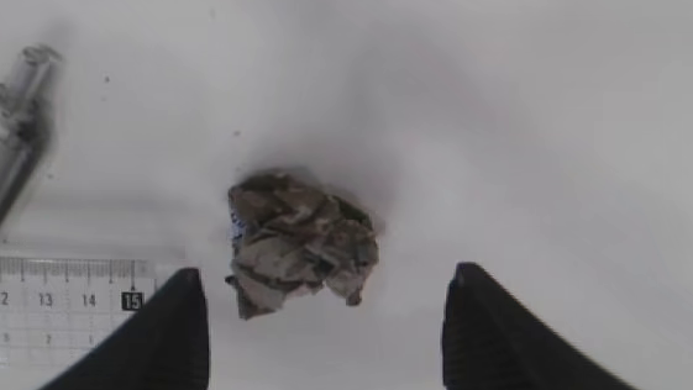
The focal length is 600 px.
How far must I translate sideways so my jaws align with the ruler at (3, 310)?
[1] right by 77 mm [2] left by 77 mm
[2] left by 77 mm

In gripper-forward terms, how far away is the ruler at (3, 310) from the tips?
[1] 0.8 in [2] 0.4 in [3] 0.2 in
[1] 0.8 in

